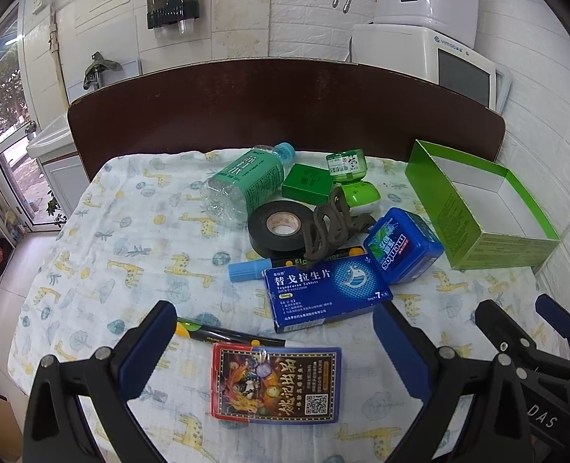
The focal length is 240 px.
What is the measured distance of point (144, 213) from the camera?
27.8cm

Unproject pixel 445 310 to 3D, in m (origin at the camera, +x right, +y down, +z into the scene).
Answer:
(0.169, 0.081, 0.194)

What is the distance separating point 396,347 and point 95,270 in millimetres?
300

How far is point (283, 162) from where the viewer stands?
0.327 m

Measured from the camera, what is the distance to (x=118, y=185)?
32.4 cm

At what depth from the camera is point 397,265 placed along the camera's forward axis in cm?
18.6

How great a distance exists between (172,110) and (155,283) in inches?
9.72

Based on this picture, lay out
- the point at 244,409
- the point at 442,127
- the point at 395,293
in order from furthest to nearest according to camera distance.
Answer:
the point at 442,127, the point at 395,293, the point at 244,409

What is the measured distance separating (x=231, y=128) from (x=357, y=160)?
18.9cm

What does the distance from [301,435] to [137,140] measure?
43.3 cm

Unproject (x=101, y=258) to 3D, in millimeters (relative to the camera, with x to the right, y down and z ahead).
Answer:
(-224, 32, 222)

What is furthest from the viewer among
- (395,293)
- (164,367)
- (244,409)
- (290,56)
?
(290,56)

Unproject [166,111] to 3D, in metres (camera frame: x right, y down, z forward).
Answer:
(-0.175, -0.180, 0.285)

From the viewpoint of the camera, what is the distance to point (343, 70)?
10.17 inches

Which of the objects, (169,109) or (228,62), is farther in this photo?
(169,109)

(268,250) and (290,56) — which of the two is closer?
(268,250)

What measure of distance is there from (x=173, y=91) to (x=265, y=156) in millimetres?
174

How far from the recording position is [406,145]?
33.7 cm

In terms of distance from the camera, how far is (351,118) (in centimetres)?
31.0

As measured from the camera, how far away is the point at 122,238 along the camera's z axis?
0.245 m

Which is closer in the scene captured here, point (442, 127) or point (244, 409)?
point (244, 409)

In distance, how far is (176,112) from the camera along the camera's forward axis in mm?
289

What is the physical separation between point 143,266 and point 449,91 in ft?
1.638
